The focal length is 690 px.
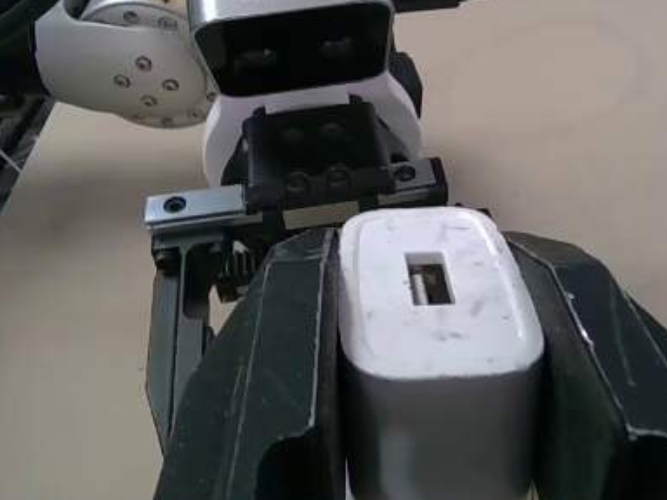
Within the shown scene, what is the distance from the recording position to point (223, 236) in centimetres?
16.9

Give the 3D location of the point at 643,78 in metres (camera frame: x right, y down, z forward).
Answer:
(0.159, -0.087, 0.336)

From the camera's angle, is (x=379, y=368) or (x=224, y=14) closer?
(x=379, y=368)

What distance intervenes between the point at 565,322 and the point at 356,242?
2.8 centimetres

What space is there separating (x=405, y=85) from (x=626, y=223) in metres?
0.10

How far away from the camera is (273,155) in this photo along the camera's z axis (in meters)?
0.17

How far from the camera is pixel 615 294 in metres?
0.07

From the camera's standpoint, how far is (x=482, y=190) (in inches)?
10.60

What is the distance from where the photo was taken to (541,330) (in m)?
0.07

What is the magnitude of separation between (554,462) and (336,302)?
0.03m

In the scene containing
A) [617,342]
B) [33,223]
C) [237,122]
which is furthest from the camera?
[33,223]

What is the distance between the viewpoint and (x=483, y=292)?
3.04 inches

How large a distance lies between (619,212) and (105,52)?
0.20m

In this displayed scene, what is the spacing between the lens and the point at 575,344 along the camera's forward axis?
0.221 ft

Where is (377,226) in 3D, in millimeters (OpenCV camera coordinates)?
(6, -3, 90)

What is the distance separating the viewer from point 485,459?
7.4cm

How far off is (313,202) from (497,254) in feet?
0.29

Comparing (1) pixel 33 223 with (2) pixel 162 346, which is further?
(1) pixel 33 223

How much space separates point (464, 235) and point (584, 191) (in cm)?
19.6

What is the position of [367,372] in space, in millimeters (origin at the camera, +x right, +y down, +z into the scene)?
(3, 12, 69)

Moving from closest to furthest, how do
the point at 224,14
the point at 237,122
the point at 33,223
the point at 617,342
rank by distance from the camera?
the point at 617,342, the point at 224,14, the point at 237,122, the point at 33,223

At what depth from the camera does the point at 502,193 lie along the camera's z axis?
0.27 meters
